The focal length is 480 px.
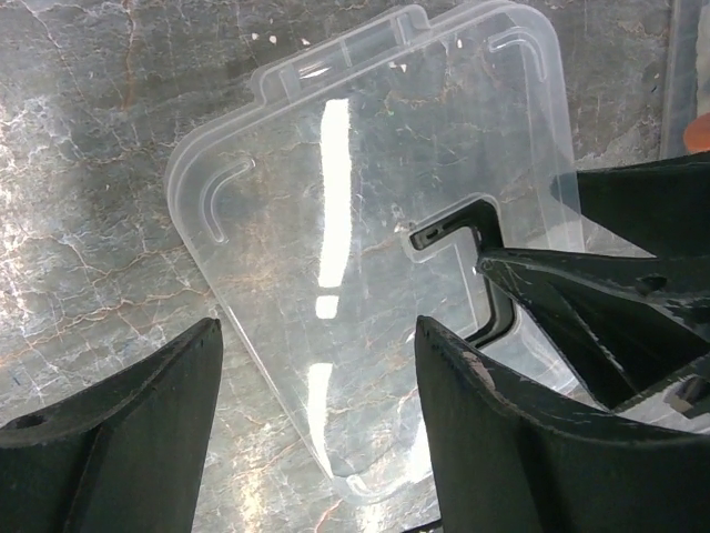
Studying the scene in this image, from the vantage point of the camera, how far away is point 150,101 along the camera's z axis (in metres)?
0.171

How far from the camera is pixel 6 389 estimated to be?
7.03 inches

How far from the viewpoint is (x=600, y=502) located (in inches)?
2.21

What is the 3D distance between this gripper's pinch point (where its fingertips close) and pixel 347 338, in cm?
10.2

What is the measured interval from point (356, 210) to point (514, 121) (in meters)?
0.099

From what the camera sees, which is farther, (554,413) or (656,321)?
(656,321)

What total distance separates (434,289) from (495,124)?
0.091 metres

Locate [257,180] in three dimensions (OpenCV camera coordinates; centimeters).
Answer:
(-4.1, -3.6, 20.0)

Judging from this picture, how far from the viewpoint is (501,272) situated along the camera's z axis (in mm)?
208

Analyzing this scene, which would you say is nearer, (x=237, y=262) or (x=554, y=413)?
(x=554, y=413)

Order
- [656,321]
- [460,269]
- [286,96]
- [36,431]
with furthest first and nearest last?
[460,269], [286,96], [656,321], [36,431]

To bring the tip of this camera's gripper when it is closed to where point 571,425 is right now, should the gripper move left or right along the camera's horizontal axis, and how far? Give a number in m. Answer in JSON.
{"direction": "right", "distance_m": 0.043}

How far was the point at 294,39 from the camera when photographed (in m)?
0.188

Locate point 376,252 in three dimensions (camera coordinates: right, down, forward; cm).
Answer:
(1.0, -0.7, 24.0)

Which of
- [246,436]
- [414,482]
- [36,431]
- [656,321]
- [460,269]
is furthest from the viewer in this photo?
[414,482]

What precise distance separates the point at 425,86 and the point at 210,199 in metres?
0.111

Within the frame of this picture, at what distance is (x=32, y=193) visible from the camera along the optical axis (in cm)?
16.2

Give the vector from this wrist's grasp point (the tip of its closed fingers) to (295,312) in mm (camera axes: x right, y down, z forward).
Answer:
(-17, 3, 81)

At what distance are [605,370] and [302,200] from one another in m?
0.139

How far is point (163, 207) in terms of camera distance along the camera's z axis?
0.607 feet

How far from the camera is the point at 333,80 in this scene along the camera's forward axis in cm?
20.1

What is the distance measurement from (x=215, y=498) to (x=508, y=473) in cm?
21.1

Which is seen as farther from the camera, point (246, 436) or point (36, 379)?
point (246, 436)

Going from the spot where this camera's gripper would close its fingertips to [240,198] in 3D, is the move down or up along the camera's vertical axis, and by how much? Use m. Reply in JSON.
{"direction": "up", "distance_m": 0.048}

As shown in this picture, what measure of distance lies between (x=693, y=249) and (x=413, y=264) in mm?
120

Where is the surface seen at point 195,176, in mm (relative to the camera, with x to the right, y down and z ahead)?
(-64, -36, 187)

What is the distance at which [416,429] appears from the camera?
29.7cm
